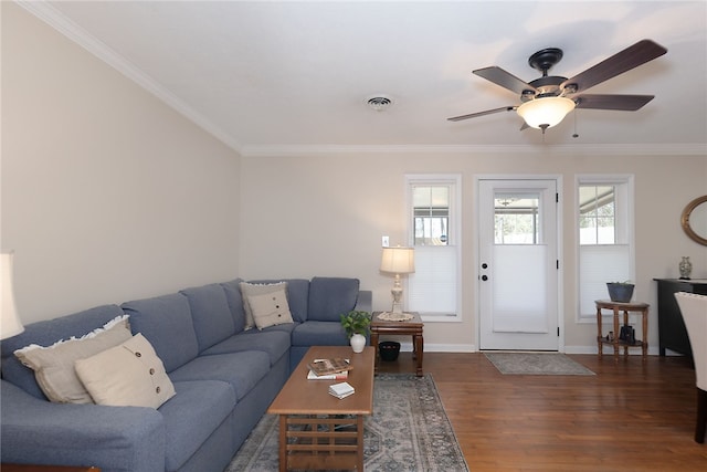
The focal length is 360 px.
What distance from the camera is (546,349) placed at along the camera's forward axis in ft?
14.5

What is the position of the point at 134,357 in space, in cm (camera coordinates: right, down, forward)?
(-109, 61, 179)

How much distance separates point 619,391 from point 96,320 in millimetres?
4133

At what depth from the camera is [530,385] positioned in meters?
3.40

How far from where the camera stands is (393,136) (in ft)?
13.5

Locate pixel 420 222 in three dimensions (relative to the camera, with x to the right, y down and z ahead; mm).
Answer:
(857, -170, 4605)

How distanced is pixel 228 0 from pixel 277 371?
8.73 ft

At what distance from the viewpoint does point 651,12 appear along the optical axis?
194cm

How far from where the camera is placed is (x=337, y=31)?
6.94 feet

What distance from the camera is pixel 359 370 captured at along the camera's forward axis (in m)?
2.46

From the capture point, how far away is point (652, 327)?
4.36m

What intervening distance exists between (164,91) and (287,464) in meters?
2.87

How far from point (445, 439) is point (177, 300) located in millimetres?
2149

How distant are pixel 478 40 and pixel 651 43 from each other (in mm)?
885

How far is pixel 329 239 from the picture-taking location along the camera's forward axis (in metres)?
4.55

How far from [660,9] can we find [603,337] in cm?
375

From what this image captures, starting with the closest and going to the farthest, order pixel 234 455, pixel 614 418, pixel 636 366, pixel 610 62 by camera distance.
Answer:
pixel 610 62
pixel 234 455
pixel 614 418
pixel 636 366

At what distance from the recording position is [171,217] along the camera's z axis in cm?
310

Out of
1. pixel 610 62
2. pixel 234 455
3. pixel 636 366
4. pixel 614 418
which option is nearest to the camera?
pixel 610 62

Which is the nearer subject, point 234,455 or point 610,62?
point 610,62

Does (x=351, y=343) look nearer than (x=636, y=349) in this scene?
Yes

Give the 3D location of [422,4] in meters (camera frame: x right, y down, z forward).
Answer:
(0.36, -1.21, 1.89)
